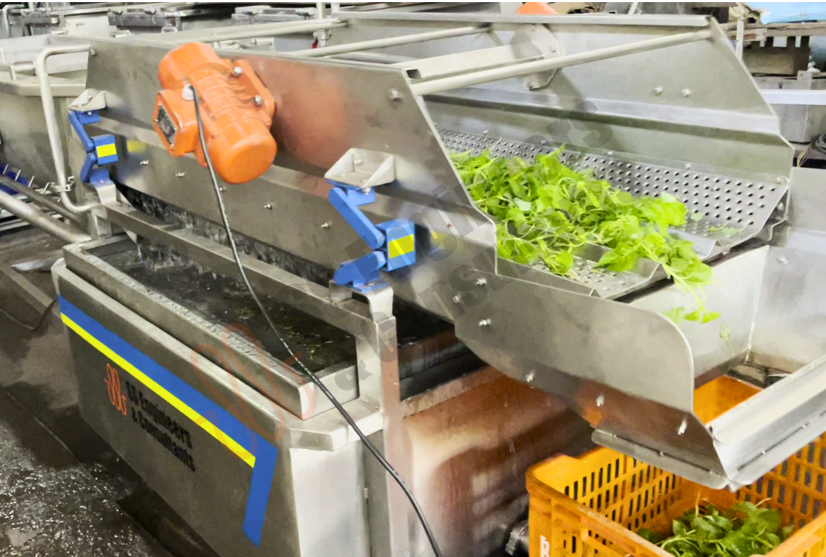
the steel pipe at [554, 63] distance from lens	2.25m
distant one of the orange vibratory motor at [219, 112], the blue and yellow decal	the blue and yellow decal
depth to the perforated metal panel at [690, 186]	2.50m
